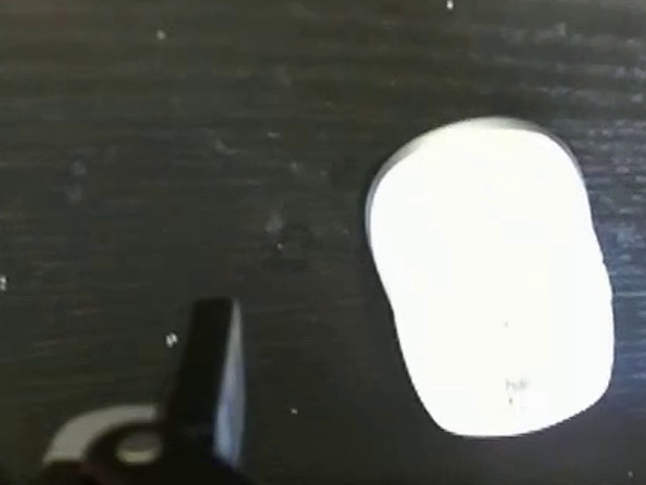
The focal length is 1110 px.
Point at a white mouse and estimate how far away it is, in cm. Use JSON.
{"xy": [483, 237], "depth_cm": 30.4}
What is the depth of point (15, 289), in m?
0.33
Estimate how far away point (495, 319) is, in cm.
30.8
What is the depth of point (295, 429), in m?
0.34
